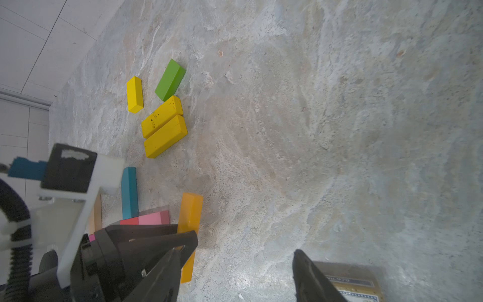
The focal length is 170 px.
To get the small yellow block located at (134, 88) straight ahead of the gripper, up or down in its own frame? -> Up.
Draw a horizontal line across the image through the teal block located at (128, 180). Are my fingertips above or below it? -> Below.
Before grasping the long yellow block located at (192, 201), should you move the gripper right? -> No.
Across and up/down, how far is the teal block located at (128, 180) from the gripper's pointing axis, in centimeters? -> 20.1 centimeters left; 8.7 centimeters down.
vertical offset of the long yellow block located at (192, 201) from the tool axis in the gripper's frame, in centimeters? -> 3.9 centimeters down.
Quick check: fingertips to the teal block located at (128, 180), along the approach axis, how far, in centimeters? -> Approx. 20.4 centimeters.
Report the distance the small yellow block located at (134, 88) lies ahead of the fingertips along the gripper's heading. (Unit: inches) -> Approx. 11.4 inches.
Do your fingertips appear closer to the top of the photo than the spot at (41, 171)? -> No.
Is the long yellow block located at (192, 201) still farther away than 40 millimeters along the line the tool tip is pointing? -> Yes.
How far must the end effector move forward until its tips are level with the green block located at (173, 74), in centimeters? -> Approx. 23.9 centimeters.
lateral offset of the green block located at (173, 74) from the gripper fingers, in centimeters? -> 10.0 centimeters left.
